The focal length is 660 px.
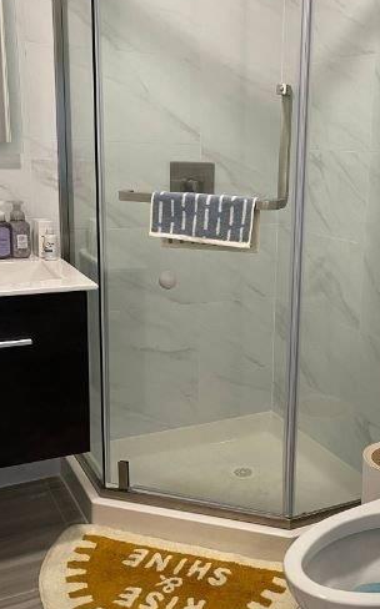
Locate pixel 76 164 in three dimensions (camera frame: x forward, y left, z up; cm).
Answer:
(237, 40, 50)

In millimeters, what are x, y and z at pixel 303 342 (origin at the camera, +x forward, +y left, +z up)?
(2087, -358, -120)

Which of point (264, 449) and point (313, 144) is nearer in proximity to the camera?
point (313, 144)

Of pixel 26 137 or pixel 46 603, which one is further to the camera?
pixel 26 137

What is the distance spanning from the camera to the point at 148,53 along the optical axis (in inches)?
86.9

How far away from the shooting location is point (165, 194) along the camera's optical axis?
2.13 meters

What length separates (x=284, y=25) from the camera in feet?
6.67

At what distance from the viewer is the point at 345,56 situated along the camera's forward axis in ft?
6.53

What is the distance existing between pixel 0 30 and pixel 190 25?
648 mm

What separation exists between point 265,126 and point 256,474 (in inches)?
46.1

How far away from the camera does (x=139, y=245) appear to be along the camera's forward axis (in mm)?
2278

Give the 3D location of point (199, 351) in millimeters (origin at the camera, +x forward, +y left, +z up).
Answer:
(2526, -37, -177)

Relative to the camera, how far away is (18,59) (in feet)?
7.64

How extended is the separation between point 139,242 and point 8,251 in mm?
472

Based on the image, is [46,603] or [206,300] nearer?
[46,603]

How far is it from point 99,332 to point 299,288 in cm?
73

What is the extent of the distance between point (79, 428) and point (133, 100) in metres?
1.08

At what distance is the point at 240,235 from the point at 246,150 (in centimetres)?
32

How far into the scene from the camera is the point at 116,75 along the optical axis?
7.12ft

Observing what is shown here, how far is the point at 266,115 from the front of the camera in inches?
83.8

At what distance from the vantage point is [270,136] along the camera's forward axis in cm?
209
